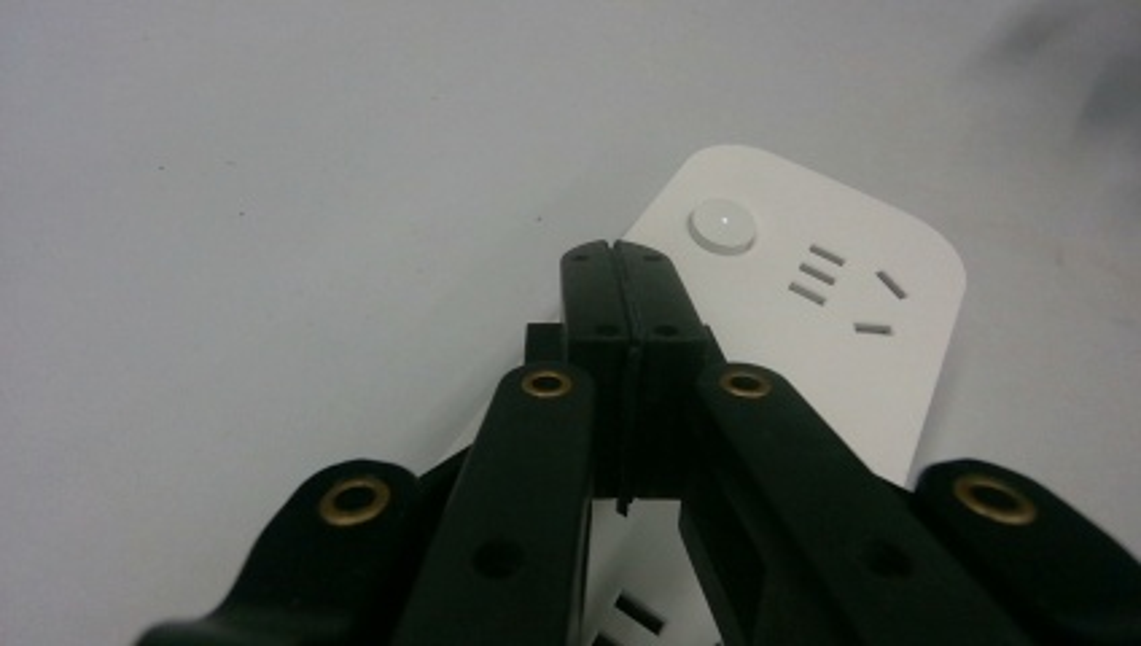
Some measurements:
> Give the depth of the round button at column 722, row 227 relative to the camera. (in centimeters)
12.5 centimeters.
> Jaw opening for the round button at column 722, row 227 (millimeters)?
14 millimeters.
